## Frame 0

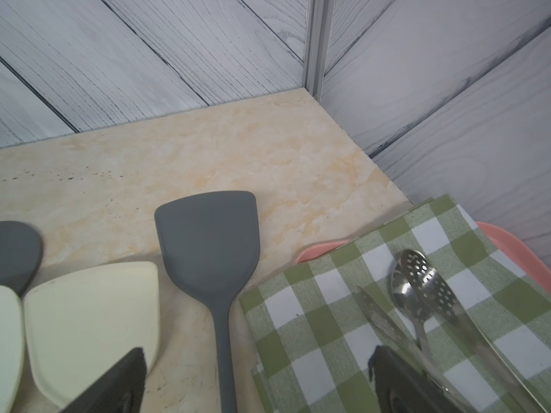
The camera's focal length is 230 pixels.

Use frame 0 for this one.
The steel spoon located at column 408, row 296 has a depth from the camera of 18.4 cm.
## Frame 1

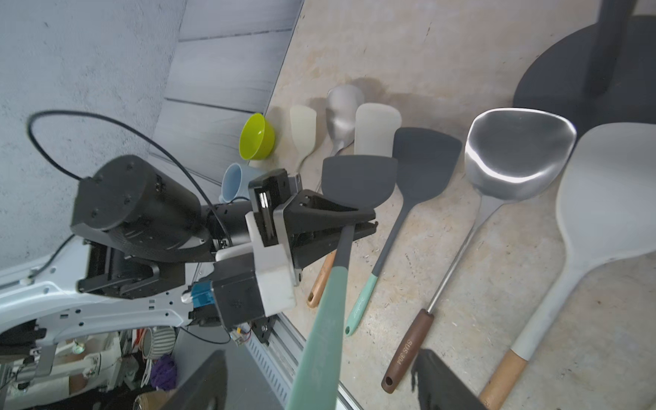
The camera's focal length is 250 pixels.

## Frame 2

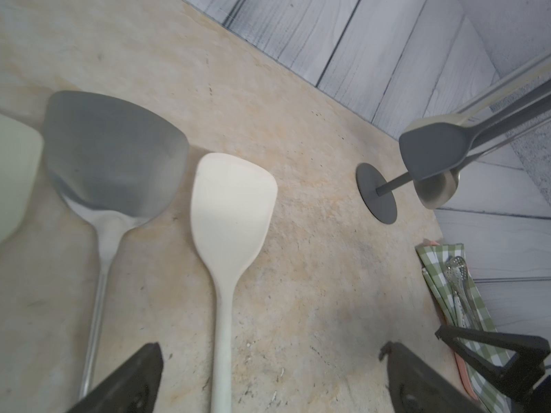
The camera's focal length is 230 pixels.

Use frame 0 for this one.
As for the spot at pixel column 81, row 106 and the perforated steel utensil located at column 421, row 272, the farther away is the spot at pixel column 81, row 106.
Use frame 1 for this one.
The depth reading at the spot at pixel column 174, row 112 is 64.1 cm.
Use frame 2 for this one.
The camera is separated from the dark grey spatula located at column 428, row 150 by 39.1 cm.
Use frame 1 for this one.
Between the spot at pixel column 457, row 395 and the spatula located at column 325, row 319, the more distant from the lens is the spatula located at column 325, row 319.
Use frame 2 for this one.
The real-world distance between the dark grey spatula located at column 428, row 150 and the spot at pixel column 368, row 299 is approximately 24.5 cm.
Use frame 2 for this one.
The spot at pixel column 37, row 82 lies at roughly 19.3 cm from the camera.
